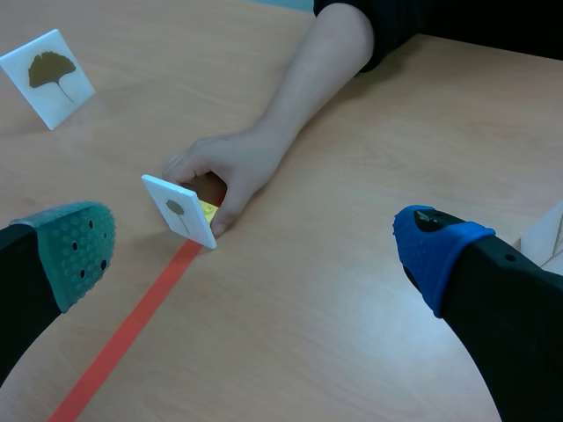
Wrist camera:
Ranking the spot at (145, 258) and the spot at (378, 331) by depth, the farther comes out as the spot at (145, 258).
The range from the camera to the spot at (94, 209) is 0.099 meters.
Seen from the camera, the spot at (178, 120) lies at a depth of 0.473 meters.
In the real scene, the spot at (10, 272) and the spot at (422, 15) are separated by 0.526 meters, point to point.
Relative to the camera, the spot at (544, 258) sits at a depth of 0.288 meters.
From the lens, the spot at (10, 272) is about 0.074 meters away.
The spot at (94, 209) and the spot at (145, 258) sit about 0.276 meters from each other.
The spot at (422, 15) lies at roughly 0.454 meters from the camera.
